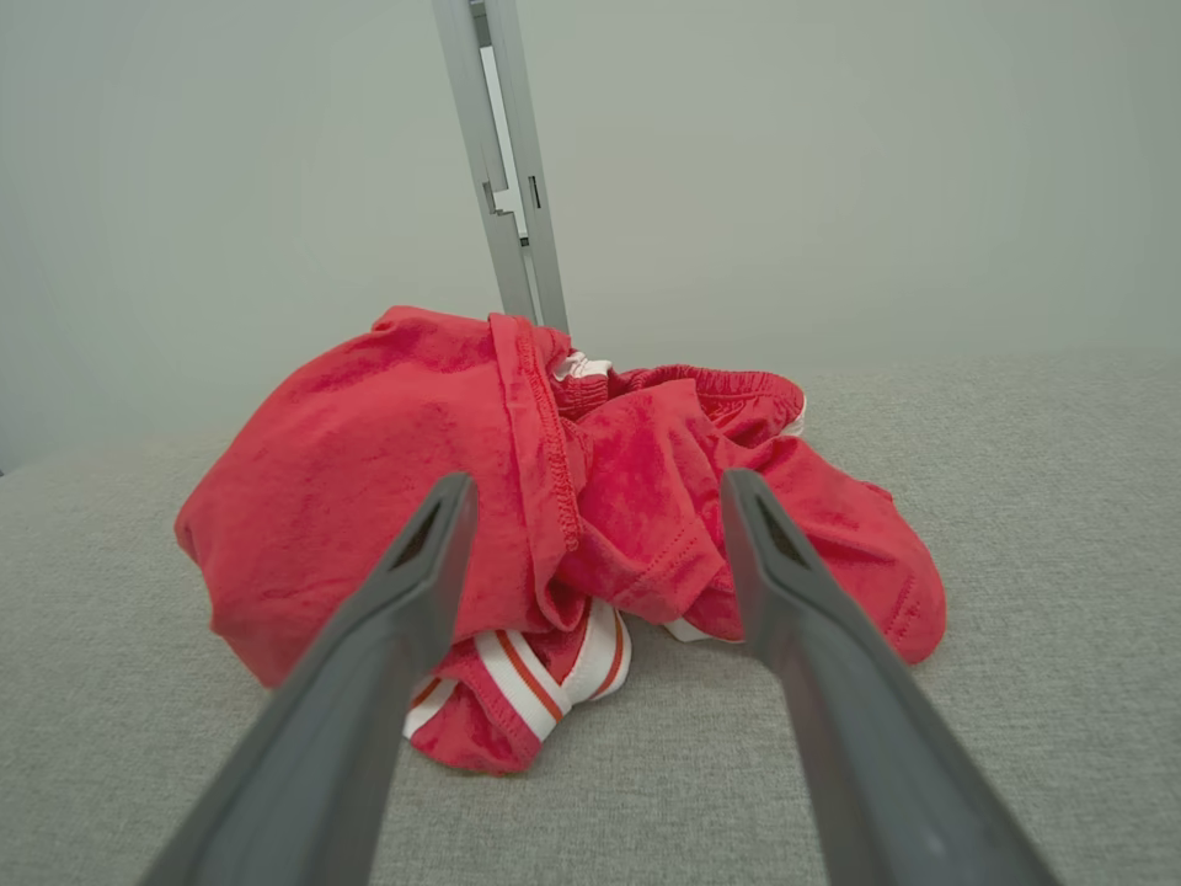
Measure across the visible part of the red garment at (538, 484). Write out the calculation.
True size ≈ 15.9 cm
Edges: (492, 315), (596, 697)
Apparent size = √((596 − 492)² + (697 − 315)²) = 396 px
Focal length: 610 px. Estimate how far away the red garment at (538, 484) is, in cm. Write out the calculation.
Distance from the camera = focal length × true size / apparent size = 610 × 15.9 / 396 = 24.5 cm
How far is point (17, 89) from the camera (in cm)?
70.2
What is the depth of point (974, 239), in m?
0.647
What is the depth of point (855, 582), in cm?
22.2
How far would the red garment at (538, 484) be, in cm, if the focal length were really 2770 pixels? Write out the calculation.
Distance from the camera = focal length × true size / apparent size = 2770 × 15.9 / 396 = 111.2 cm
